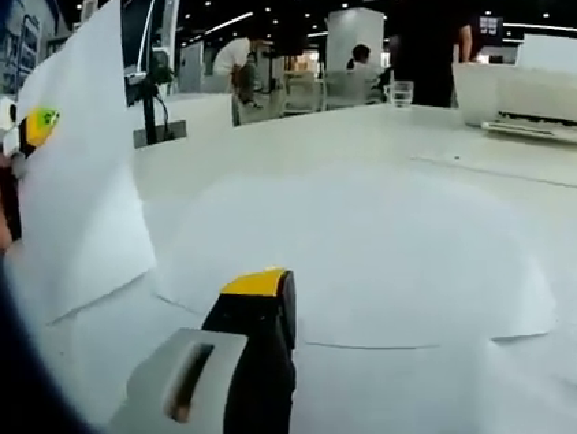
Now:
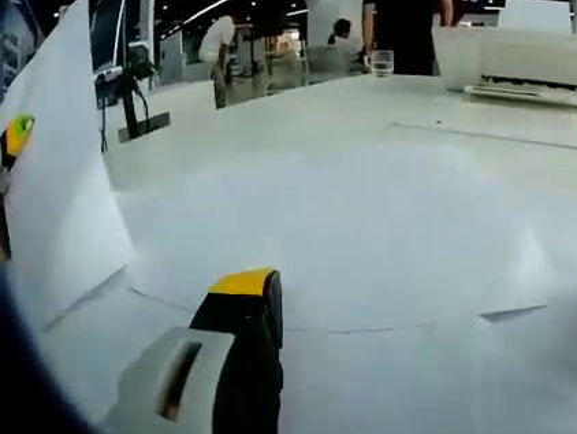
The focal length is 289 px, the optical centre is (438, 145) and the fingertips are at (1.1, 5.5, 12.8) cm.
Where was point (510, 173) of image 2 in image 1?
[523, 210]
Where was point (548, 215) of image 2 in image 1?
[556, 251]
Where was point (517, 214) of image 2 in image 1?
[527, 248]
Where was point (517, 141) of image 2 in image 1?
[531, 180]
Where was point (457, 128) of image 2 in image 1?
[474, 164]
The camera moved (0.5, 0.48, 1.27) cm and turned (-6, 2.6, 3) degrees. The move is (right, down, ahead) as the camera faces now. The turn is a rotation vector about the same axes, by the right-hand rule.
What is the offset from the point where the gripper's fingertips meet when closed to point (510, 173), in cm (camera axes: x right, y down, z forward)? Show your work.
In image 1: (523, 210)
Lens distortion: small
Without the rotation = (523, 210) rotated by (6, -2.6, -3) degrees = (510, 174)
Parallax in y = 174 - 173 = 1 px, too small to triangulate
Depth by eye ≈ 23.6 cm
Right of the camera ≈ 6.1 cm
Down from the camera ≈ 2.3 cm
Offset = (right, down, depth) - fingertips = (6.1, 2.3, 23.6) - (1.1, 5.5, 12.8) = (5.0, -3.2, 10.8) cm
Would the fingertips close on that exact spot? no
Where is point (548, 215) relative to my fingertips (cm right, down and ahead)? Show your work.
In image 1: (556, 251)
Lens distortion: too large to triangulate
Depth by eye ≈ 17.3 cm
Right of the camera ≈ 7.1 cm
Down from the camera ≈ 4.5 cm
Offset = (right, down, depth) - fingertips = (7.1, 4.5, 17.3) - (1.1, 5.5, 12.8) = (6.0, -1.0, 4.5) cm
Would the fingertips close on that exact spot? no
